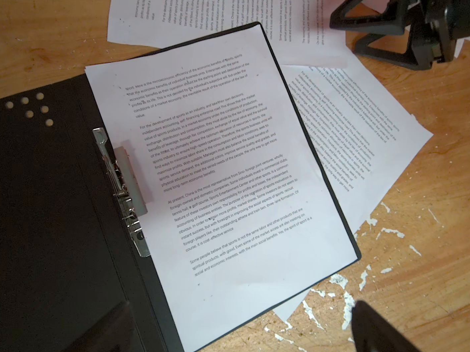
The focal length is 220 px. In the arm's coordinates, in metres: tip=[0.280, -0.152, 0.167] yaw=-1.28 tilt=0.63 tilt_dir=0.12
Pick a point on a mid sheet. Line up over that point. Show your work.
Mid sheet: at (196, 109)
Going straight down, the gripper lands at: (219, 259)
Error right in the image ≈ -0.028 m
Error up in the image ≈ 0.161 m
Image right, in the arm's axes = (cos(yaw), sin(yaw)) = (cos(-1.28), sin(-1.28)) = (0.287, -0.958)
Image up, in the arm's axes = (-sin(yaw), cos(yaw)) = (0.958, 0.287)
Move = error right * image right + error up * image up = -0.028 * (0.287, -0.958) + 0.161 * (0.958, 0.287) = (0.146, 0.073) m
Goal = tip + move = (0.280, -0.152) + (0.146, 0.073) = (0.426, -0.079) m
Length of the move = sqrt(0.146^2 + 0.073^2) = 0.163 m
Lined up before the move (within 0.02 m)? 0.163 >= 0.02, so no
